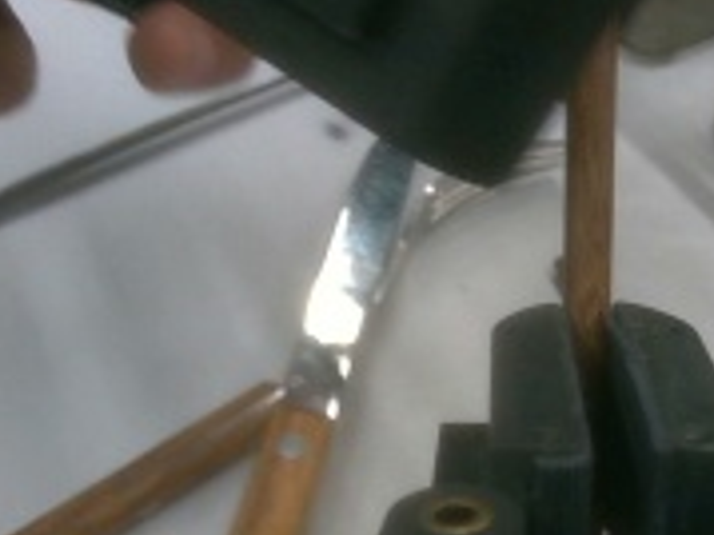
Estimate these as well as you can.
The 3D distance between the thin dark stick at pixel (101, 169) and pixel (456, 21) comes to 0.22 metres.
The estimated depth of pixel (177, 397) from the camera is 0.22 metres.
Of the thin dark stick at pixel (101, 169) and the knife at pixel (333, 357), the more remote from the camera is the thin dark stick.
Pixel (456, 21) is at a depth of 0.07 metres.
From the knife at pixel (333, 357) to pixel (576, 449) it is 0.13 metres.
